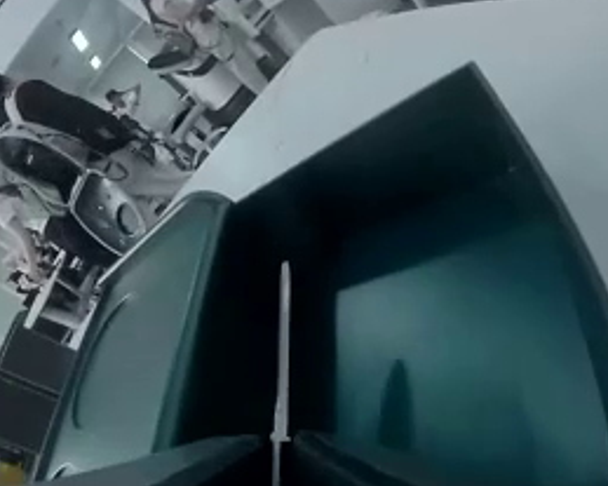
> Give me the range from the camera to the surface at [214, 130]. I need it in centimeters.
353.3 centimeters, roughly.
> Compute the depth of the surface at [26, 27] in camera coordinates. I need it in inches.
105.5 inches.
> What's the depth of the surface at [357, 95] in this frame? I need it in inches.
Around 12.4 inches.
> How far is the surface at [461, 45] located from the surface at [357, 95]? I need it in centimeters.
I'd say 10.2 centimeters.
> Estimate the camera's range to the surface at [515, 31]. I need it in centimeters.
Maybe 20.9 centimeters.
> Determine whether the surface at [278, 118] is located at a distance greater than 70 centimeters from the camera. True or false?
false
